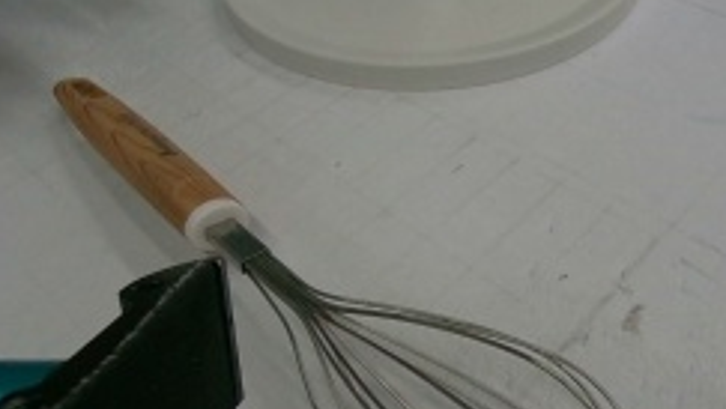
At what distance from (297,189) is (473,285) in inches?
2.99

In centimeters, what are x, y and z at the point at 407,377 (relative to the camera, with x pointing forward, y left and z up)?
(18.0, -1.3, -4.9)

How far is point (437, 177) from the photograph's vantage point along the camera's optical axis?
231 mm

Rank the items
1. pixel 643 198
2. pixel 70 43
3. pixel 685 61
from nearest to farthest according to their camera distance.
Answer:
pixel 643 198 < pixel 685 61 < pixel 70 43

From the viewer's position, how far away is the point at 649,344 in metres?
0.173

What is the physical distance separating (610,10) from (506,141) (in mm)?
85

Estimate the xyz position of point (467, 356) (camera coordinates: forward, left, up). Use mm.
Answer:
(181, -30, -43)

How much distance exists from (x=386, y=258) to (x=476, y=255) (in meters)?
0.029

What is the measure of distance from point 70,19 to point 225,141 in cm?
13.5

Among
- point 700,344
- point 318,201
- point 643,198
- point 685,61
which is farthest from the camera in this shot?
point 685,61

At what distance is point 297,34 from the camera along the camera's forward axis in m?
0.288

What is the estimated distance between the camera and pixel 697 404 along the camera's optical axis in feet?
0.520

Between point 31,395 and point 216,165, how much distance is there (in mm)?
191

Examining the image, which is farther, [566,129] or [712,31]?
[712,31]

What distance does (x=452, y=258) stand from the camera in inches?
8.11

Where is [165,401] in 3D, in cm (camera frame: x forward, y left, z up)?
(7.6, 2.2, -2.2)

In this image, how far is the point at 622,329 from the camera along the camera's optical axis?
6.99 inches

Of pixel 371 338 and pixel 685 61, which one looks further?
pixel 685 61

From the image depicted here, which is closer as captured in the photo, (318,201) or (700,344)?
(700,344)

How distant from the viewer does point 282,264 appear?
0.656 feet

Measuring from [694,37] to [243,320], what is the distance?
0.711 ft

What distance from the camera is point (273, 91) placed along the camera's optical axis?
0.280 metres

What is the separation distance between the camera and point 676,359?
0.552 feet
